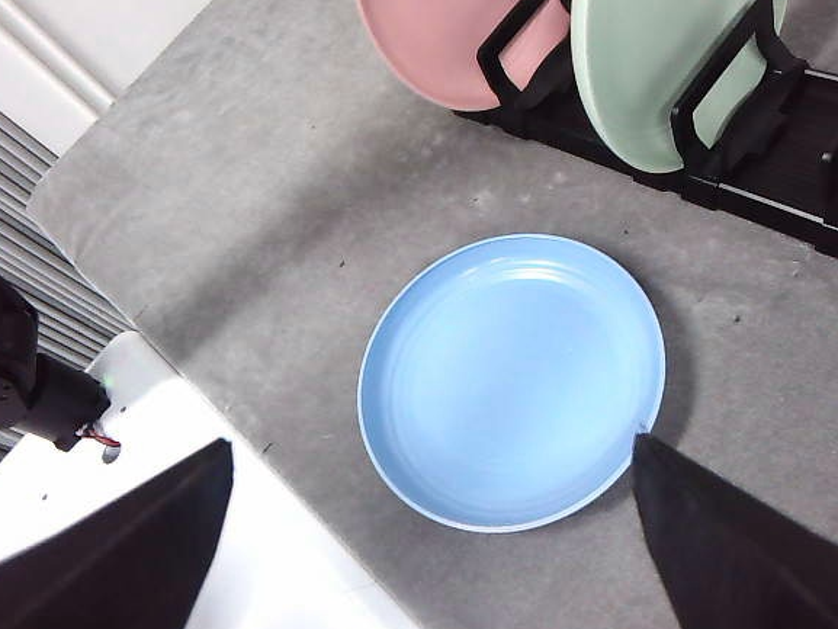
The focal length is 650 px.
Prompt: Where do I need to move, side to side and up and down, to be pointing at the black rack at (x=793, y=164) (inches)? Answer in JSON. Use signs: + is right and down.
Response: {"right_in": 9.0, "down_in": 0.0}

Prompt: lateral offset of the pale green plate at (x=651, y=12) from the gripper fingers (inches)? Answer in JSON. Positive means right.
Response: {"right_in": 5.0}

Prompt: left or right of the gripper, the blue plate at (x=513, y=374)? Answer in JSON.
Response: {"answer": "right"}

Prompt: To get the pale green plate at (x=651, y=12) straight ahead of the gripper, up or down in its camera view? Answer in JSON.
Response: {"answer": "up"}

